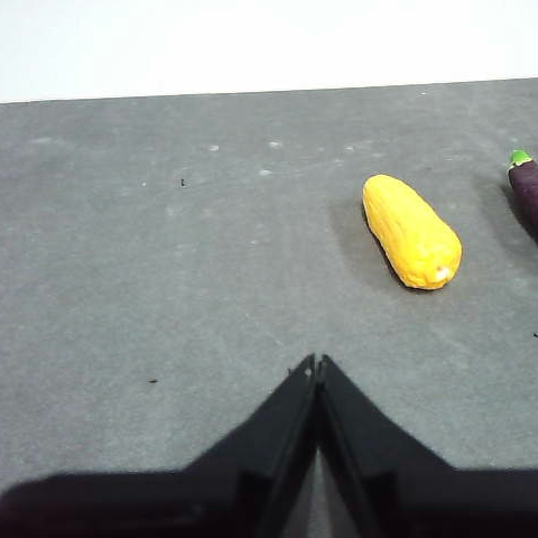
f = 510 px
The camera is 20 cm above the table.
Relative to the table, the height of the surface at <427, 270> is 2 cm.
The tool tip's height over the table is 11 cm.
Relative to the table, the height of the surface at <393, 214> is 3 cm.
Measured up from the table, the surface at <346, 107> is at 0 cm.
